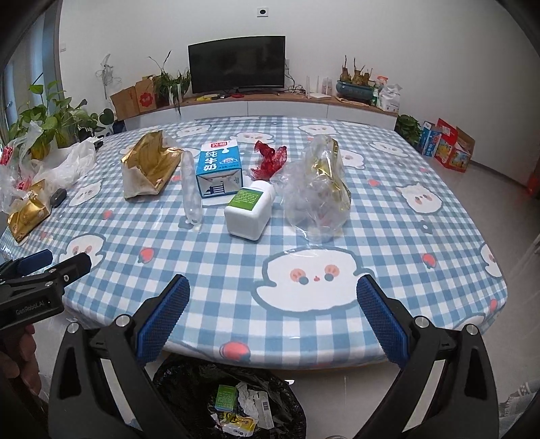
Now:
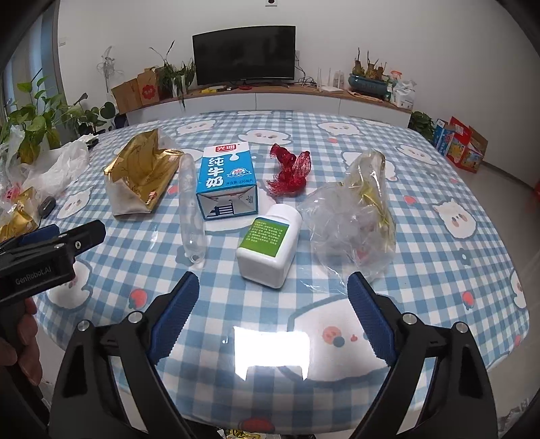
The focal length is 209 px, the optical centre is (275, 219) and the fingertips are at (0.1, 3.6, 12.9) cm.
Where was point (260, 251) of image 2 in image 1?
[241, 207]
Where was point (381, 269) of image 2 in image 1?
[340, 229]
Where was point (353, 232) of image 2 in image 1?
[312, 196]
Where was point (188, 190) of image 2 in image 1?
[188, 177]
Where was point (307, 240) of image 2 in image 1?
[281, 209]
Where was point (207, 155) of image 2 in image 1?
[204, 150]
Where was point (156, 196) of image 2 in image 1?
[162, 182]
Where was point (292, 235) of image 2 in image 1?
[265, 198]
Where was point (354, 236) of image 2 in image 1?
[313, 200]
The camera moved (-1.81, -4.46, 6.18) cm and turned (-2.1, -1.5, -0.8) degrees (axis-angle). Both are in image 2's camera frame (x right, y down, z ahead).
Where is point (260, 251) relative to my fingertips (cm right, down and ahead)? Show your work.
Match in image 1: (241, 207)
Lens distortion: small
Corrected for the turn = (241, 207) rotated by (2.1, 1.5, 0.8) degrees = (247, 199)
Disparity in y = 199 - 251 = -52 px
Pixels from centre = 199 - 219 = -20 px
Depth = (focal length × move down - pixels from centre × move ahead) / disparity = (209 × (-4.46) - (-20) × 6.18) / (-52) = (-932.14 - (-123.6)) / (-52) = -808.54 / (-52) = 15.5 cm
Right of the camera = (x - centre x) × depth / focal length = (260 - 275) × 15.5 / 209 = -1.1 cm
Down from the camera = (y - centre y) × depth / focal length = (251 - 219) × 15.5 / 209 = 2.4 cm
From the fingertips = (right, down, depth) - fingertips = (-1.1, 2.4, 15.5) - (0.1, 3.6, 12.9) = (-1.2, -1.2, 2.6) cm
If I closed now, would that point be between the fingertips? no
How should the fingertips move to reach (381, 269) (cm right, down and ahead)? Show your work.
Match in image 1: (340, 229)
Lens distortion: too large to triangulate
Depth ≈ 17.1 cm
Right of the camera ≈ 9.8 cm
Down from the camera ≈ 4.6 cm
From the fingertips = (right, down, depth) - fingertips = (9.8, 4.6, 17.1) - (0.1, 3.6, 12.9) = (9.7, 1.0, 4.2) cm
If I closed now, would that point be between the fingertips? no
